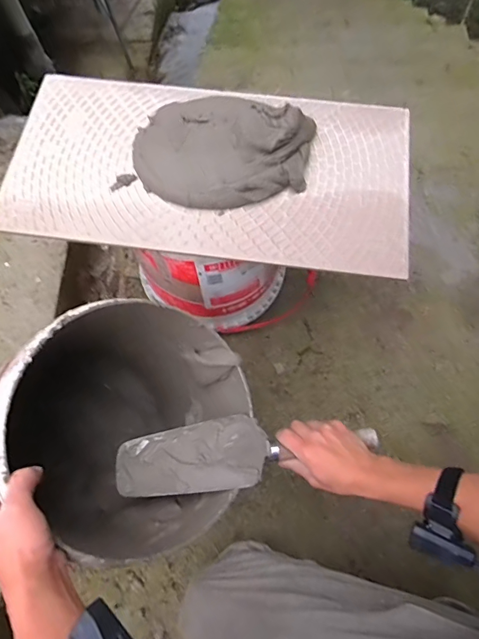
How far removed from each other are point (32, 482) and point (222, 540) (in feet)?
1.595

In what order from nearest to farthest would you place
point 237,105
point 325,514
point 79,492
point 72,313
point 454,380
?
point 72,313 → point 237,105 → point 79,492 → point 325,514 → point 454,380

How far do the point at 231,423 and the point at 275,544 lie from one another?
360 millimetres

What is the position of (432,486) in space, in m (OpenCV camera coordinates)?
(0.229, 0.199, 0.475)

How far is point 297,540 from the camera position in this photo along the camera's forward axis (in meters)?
0.767

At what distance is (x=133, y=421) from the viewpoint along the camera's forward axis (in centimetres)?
79.5

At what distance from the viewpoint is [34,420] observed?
2.042 ft

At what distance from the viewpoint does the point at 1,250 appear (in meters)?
0.833

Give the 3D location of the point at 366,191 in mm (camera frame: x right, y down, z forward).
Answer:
(185, -186, 583)

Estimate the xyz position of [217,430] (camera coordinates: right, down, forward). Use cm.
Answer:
(-3.1, 15.6, 56.4)

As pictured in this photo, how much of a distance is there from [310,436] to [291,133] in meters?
0.426

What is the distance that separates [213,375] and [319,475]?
0.670ft

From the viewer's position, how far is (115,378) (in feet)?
2.707

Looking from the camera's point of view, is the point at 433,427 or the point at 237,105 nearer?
the point at 237,105

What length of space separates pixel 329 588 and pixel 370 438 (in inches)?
8.33

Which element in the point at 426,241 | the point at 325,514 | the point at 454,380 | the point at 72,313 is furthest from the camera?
the point at 426,241

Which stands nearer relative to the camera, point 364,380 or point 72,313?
point 72,313

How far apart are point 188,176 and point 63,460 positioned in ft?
1.659

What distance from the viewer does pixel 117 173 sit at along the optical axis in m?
0.598

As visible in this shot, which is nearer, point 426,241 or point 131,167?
point 131,167

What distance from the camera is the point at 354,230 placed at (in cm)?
56.4

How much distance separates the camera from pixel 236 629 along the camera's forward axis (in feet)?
1.778

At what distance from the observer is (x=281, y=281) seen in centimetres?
90.0
